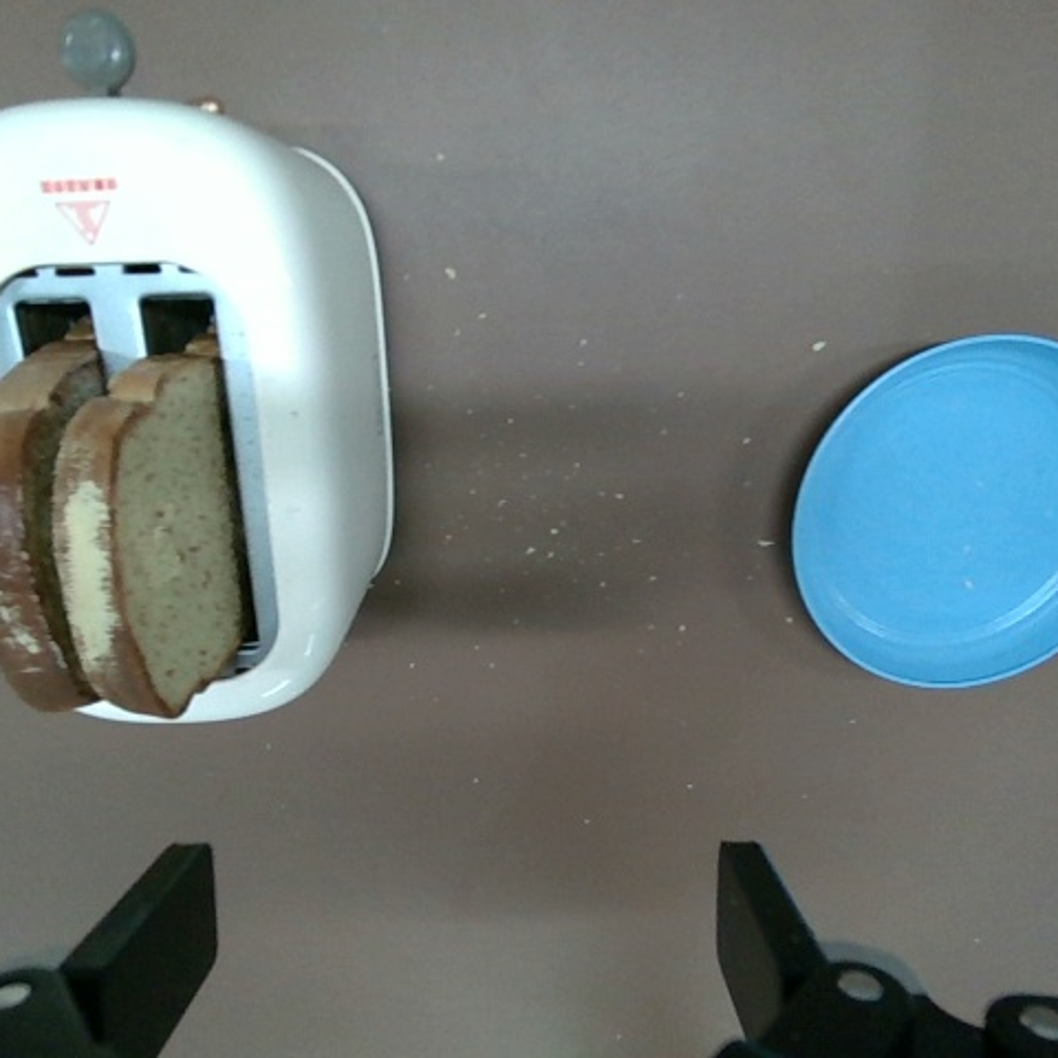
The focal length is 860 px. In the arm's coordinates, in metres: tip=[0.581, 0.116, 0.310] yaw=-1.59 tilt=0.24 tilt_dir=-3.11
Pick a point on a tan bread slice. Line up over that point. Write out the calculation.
Tan bread slice: pixel (146, 494)
Going straight down, the gripper lands at: (495, 464)
Offset right in the picture ≈ -0.097 m
Offset up in the picture ≈ 0.045 m, after correcting for the viewing angle (in raw pixels, the point is below the landing spot)
Picture right, in the arm's axes = (cos(yaw), sin(yaw)) = (cos(-1.59), sin(-1.59)) = (-0.019, -1.000)
Picture up, in the arm's axes = (-sin(yaw), cos(yaw)) = (1.000, -0.019)
Move = offset right × picture right + offset up × picture up = -0.097 × (-0.019, -1.000) + 0.045 × (1.000, -0.019) = (0.047, 0.096) m
New position = tip + move = (0.581, 0.116) + (0.047, 0.096) = (0.628, 0.212) m
Length of the move = √(0.047² + 0.096²) = 0.107 m
Lined up to begin with (within 0.02 m)? 0.107 ≥ 0.02, so no
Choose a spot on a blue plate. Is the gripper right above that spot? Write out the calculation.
Blue plate: pixel (979, 501)
Going straight down, the gripper lands at: (495, 464)
Offset right in the picture ≈ 0.271 m
Offset up in the picture ≈ -0.026 m
Picture right, in the arm's axes = (cos(yaw), sin(yaw)) = (cos(-1.59), sin(-1.59)) = (-0.019, -1.000)
Picture up, in the arm's axes = (-sin(yaw), cos(yaw)) = (1.000, -0.019)
Move = offset right × picture right + offset up × picture up = 0.271 × (-0.019, -1.000) + (-0.026) × (1.000, -0.019) = (-0.031, -0.271) m
New position = tip + move = (0.581, 0.116) + (-0.031, -0.271) = (0.550, -0.155) m
Length of the move = √((-0.031)² + (-0.271)²) = 0.273 m
Lined up (within 0.02 m)? 0.273 ≥ 0.02, so no
